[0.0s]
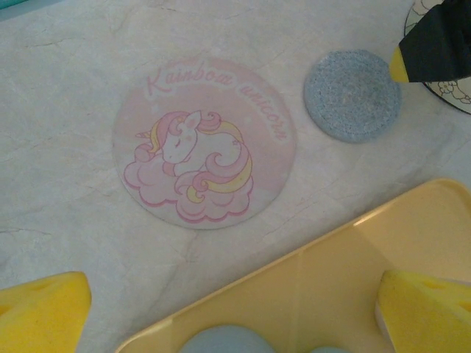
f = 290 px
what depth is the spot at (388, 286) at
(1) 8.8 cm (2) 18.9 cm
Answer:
(1) 8.8 cm
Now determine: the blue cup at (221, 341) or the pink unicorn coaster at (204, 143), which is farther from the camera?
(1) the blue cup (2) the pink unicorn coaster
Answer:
(2) the pink unicorn coaster
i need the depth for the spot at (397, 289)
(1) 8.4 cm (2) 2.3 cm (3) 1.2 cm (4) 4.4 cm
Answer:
(1) 8.4 cm
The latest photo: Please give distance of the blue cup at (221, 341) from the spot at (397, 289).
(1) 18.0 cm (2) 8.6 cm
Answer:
(1) 18.0 cm
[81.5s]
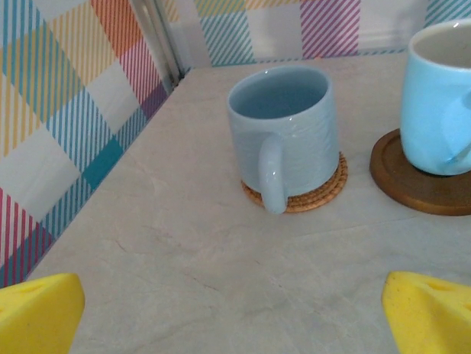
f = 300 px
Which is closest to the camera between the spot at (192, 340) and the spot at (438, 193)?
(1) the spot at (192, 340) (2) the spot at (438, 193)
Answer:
(1) the spot at (192, 340)
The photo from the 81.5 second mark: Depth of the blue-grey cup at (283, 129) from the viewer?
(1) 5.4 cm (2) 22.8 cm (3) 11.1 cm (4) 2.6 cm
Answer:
(2) 22.8 cm
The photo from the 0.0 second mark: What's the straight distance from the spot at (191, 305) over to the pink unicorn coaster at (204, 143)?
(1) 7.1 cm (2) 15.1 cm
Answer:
(2) 15.1 cm
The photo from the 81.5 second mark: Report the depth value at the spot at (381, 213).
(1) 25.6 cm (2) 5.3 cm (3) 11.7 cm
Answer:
(1) 25.6 cm
